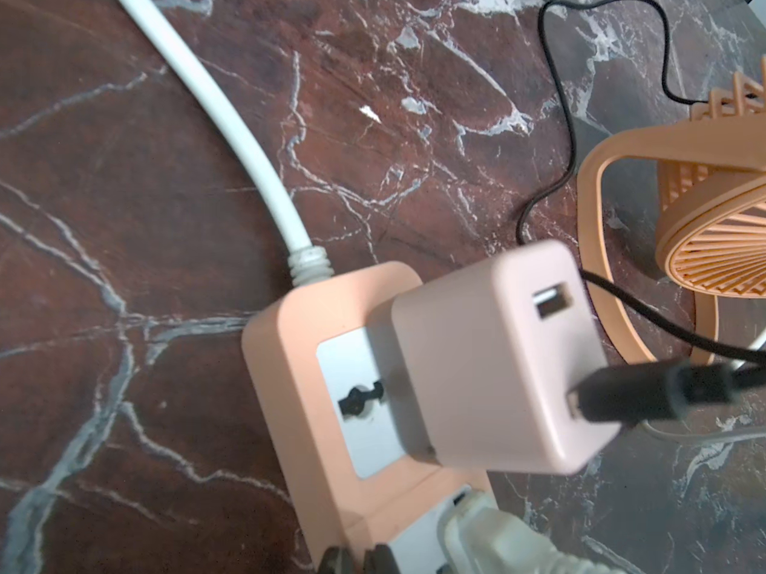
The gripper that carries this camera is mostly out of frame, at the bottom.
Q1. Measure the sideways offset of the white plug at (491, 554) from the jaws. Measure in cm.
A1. Right 3.3 centimetres

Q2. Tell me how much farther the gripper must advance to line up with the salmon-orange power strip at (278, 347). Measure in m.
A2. 0.025 metres

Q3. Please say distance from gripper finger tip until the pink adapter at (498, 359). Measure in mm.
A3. 57 millimetres

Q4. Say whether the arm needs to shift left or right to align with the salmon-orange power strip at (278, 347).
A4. Left

